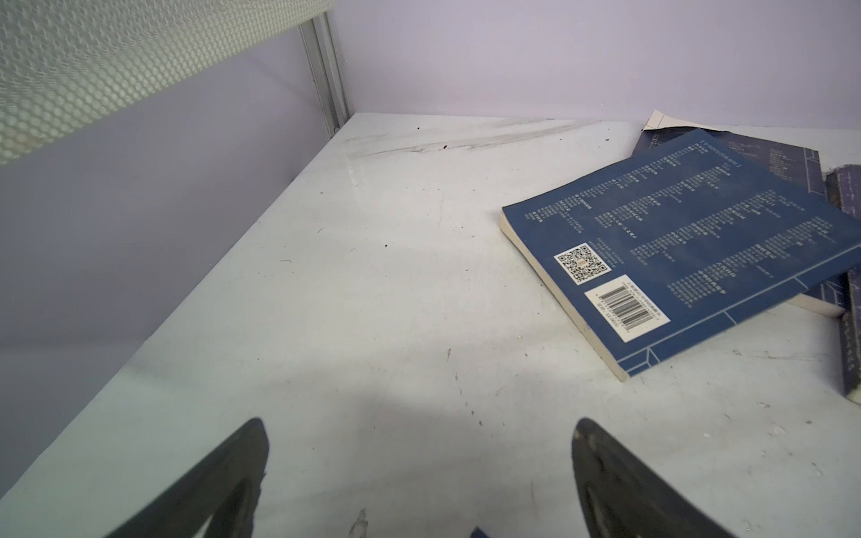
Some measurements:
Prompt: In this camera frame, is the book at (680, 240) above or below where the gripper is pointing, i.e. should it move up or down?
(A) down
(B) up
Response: (B) up

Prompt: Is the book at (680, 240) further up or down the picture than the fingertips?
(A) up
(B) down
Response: (A) up

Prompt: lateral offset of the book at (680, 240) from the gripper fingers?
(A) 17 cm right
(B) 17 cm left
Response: (A) 17 cm right

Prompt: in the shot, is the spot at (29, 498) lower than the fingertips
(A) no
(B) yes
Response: (B) yes

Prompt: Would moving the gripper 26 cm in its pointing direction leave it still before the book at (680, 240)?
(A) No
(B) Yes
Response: (A) No

